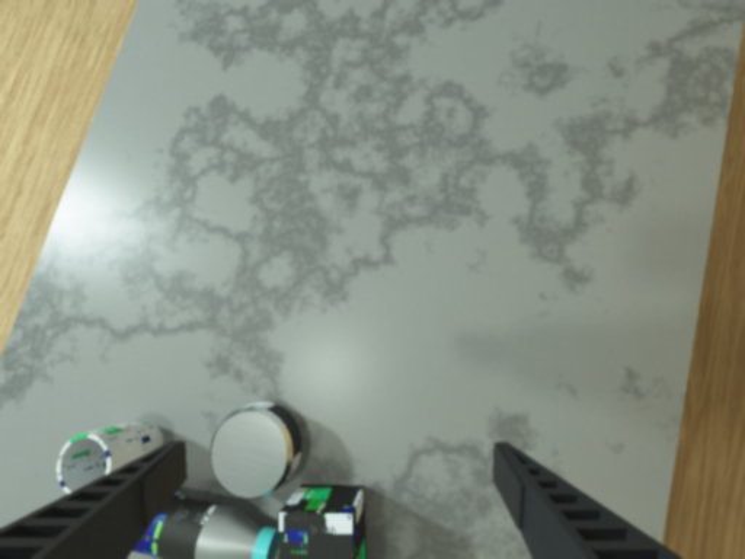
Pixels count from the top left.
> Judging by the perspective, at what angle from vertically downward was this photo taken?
12°
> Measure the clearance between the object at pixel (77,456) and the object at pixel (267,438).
7 cm
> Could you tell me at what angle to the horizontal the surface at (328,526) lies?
0°
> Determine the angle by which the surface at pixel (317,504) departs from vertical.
0°
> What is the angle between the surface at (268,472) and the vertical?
90°
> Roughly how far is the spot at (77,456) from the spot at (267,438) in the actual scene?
18 cm
